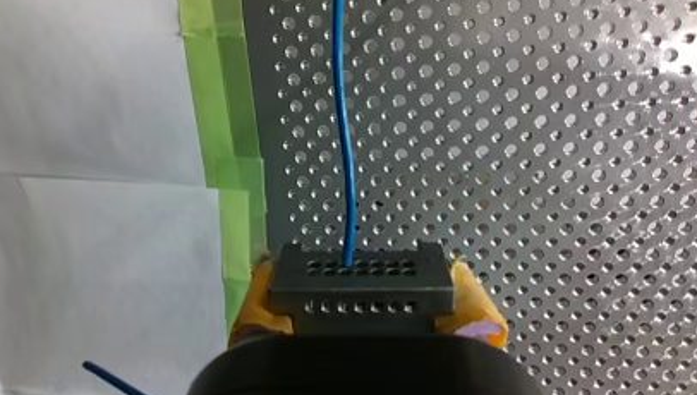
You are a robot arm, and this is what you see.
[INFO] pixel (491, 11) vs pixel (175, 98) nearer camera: Pixel (491, 11)
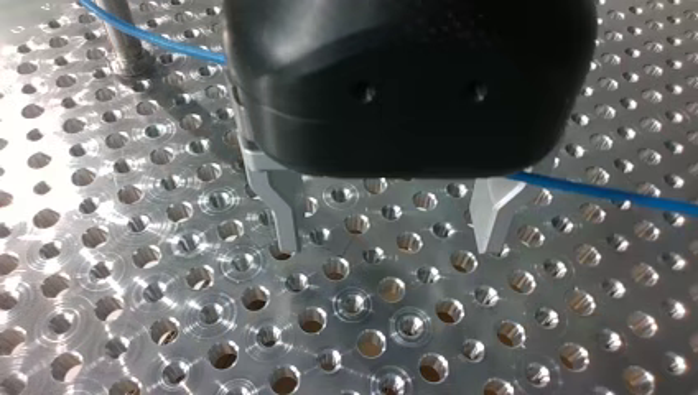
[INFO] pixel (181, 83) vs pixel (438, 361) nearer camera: Pixel (438, 361)
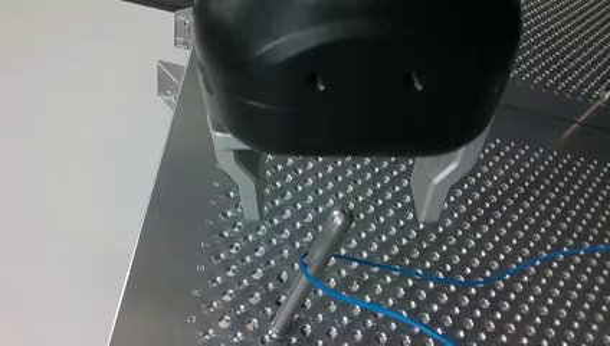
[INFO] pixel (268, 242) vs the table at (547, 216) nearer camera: Pixel (268, 242)
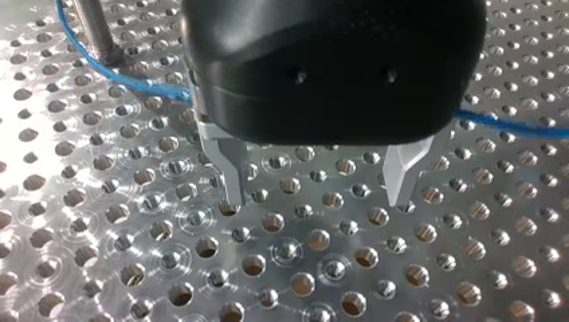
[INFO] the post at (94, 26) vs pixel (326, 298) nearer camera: Pixel (326, 298)
